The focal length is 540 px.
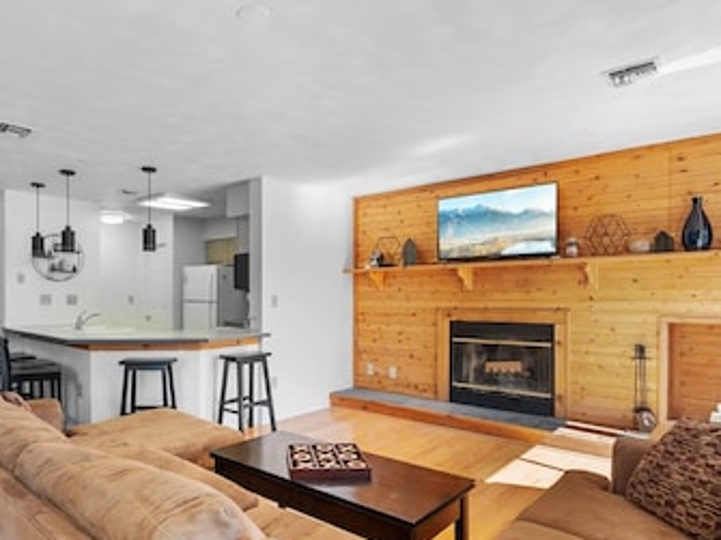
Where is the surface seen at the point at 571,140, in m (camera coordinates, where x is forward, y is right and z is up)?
(4.33, 1.50, 0.95)

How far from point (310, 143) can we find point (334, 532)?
296 cm

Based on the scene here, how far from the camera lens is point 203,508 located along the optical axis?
3.16ft

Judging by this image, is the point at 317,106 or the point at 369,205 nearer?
the point at 317,106

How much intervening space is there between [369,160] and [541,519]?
126 inches

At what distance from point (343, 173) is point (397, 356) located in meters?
2.14

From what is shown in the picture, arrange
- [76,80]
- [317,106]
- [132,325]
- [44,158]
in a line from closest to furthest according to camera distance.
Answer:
[76,80]
[317,106]
[44,158]
[132,325]

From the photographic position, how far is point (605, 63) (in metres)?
2.87

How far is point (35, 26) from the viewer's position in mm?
2081

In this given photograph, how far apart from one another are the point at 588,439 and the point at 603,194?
201 centimetres

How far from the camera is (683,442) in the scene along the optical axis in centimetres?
216

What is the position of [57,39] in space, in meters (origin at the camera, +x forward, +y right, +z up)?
(2.20, -1.35, 1.01)

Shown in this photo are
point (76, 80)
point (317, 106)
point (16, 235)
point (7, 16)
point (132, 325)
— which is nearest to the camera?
point (7, 16)

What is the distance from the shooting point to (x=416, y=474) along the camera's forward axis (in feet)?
7.38

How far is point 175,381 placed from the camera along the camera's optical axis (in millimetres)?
4192

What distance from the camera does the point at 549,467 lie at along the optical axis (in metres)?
3.85

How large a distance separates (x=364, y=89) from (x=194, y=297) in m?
4.46

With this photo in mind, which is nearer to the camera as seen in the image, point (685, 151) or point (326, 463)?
point (326, 463)

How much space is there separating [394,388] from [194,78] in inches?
163

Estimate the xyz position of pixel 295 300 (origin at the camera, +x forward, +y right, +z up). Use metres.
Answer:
(5.49, -0.72, -0.32)

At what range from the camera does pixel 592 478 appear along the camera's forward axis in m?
2.43

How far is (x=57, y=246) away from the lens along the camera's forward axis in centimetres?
553

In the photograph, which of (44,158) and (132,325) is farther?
(132,325)
